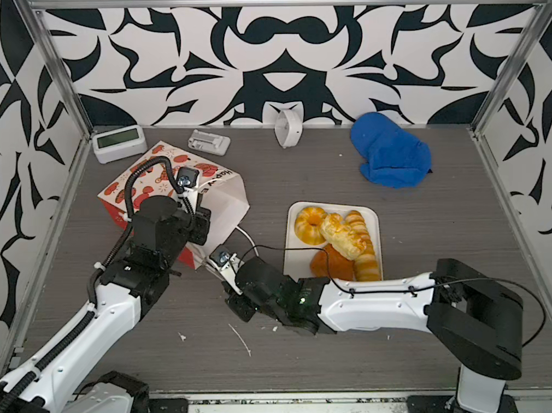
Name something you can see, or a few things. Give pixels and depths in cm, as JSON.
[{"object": "white digital clock", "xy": [110, 145], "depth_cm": 112.7}, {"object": "blue cap", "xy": [394, 156], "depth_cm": 114.0}]
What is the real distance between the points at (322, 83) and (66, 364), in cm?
92.3
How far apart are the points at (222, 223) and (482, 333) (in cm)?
62.0
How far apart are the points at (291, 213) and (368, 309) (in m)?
0.490
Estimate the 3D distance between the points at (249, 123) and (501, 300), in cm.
89.1
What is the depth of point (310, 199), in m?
1.069
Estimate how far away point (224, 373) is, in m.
0.811
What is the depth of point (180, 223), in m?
0.710
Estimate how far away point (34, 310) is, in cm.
90.2
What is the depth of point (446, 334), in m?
0.461
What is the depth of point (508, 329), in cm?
47.7
